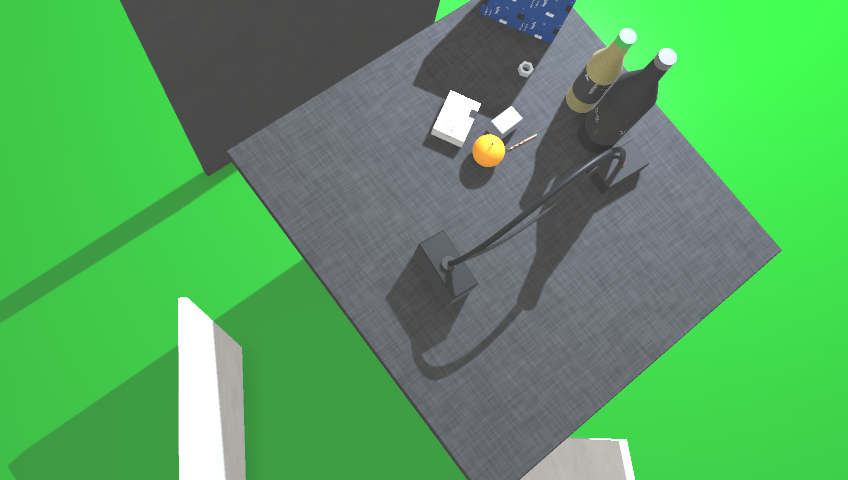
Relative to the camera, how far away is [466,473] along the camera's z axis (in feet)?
3.785

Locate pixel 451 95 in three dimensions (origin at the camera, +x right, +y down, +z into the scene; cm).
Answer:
(5.2, -27.4, 130.6)

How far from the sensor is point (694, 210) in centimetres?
133.8

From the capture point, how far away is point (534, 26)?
136.5 centimetres

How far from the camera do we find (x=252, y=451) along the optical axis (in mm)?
1699

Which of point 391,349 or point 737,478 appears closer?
point 391,349

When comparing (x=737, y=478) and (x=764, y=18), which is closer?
(x=737, y=478)

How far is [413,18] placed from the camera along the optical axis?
1873 mm

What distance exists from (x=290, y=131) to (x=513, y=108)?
42.0 cm

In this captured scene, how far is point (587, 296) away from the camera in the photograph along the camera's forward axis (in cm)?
126.4

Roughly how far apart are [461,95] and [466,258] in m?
0.352

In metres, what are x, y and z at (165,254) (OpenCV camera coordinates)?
(-0.675, 0.038, 1.798)

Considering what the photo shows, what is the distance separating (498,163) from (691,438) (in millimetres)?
1055

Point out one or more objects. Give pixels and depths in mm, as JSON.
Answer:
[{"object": "bottle", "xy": [624, 104], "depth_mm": 1163}, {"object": "box", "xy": [455, 118], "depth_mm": 1294}]

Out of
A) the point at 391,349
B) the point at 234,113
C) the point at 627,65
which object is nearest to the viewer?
the point at 391,349

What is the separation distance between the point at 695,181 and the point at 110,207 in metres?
1.434

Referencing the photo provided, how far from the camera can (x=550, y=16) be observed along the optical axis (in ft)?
4.330

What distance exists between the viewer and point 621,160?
126.2cm
